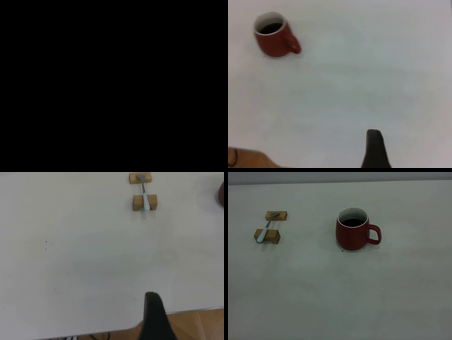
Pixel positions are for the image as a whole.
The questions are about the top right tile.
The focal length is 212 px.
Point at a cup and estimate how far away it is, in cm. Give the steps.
Pixel: (273, 44)
Endpoints: (258, 46), (290, 28)
Apparent size = √((290 - 258)² + (46 - 28)²) = 37 px
Real size ≈ 9.5 cm
Distance from the camera = focal length × real size / apparent size = 212 × 9.5 / 37 = 54.4 cm
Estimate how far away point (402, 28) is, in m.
0.636
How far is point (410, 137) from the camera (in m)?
0.481
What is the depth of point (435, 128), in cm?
49.1
